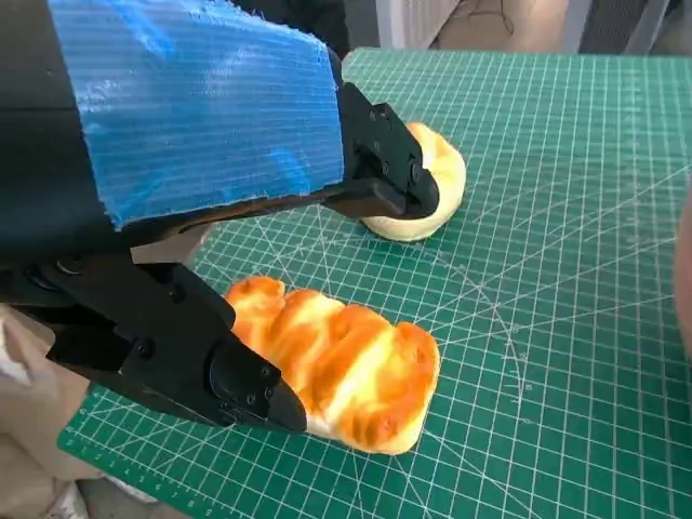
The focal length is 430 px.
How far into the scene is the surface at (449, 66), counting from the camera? 0.401 m
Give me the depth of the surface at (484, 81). 0.374 m
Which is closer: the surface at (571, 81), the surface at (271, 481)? the surface at (271, 481)
